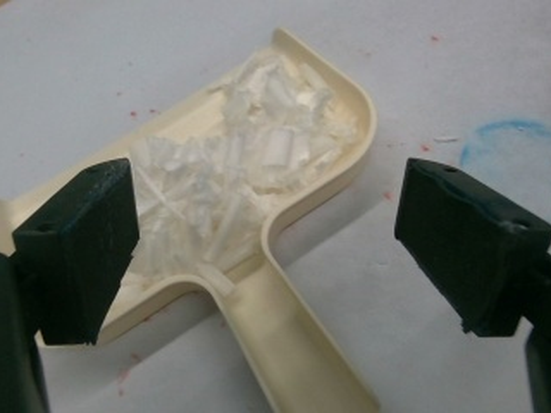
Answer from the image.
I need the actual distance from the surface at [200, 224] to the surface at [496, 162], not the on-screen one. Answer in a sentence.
The 3D distance between the surface at [200, 224] and the surface at [496, 162] comes to 122 mm.
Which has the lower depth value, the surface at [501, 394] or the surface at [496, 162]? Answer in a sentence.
Of the surface at [501, 394] and the surface at [496, 162], the camera is closer to the surface at [501, 394].
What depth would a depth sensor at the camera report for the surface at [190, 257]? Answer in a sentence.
The range from the camera to the surface at [190, 257] is 138 mm.
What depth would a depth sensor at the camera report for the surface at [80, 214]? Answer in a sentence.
The range from the camera to the surface at [80, 214] is 73 mm.
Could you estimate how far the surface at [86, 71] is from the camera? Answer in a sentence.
Relative to the camera, the surface at [86, 71] sits at a depth of 240 mm.
